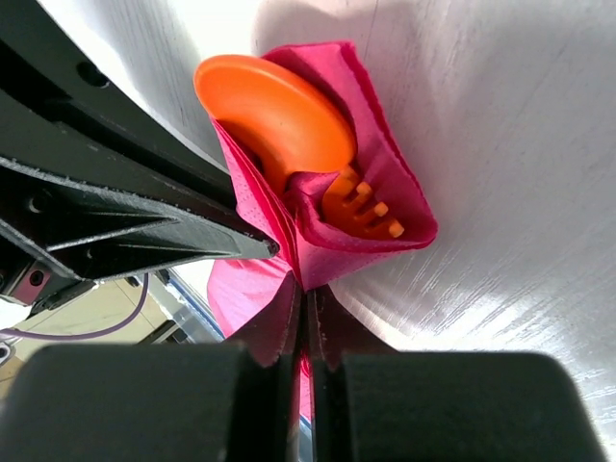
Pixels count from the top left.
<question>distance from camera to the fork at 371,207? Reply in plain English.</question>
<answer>It's roughly 3.7 inches from the lens.</answer>
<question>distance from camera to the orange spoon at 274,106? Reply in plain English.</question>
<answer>It's roughly 3.3 inches from the lens.</answer>
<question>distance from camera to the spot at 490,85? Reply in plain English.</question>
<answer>It's roughly 2.6 inches from the lens.</answer>
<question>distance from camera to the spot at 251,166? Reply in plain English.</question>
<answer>It's roughly 4.2 inches from the lens.</answer>
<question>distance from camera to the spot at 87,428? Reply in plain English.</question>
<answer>It's roughly 1.2 inches from the lens.</answer>
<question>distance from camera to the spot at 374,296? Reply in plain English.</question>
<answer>It's roughly 5.4 inches from the lens.</answer>
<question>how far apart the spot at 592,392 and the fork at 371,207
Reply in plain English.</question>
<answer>Close to 2.8 inches.</answer>
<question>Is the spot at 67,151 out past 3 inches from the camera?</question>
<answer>Yep.</answer>
